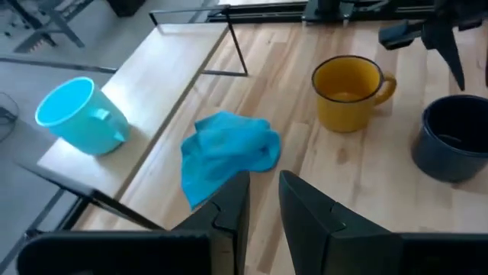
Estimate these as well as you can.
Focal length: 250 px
left or right from the gripper to the small teal mug at pixel x=80, y=115: Left
end effector to the small teal mug at pixel x=80, y=115 axial: 20 centimeters
finger-to-amber-yellow mug at pixel x=354, y=87 gap: 42 centimeters
required lateral move for the black mug at pixel x=450, y=147: Right
gripper tip distance to the blue-teal cloth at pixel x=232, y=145: 35 centimeters
remaining stroke from the fingertips to the black mug at pixel x=450, y=147: 20 centimeters
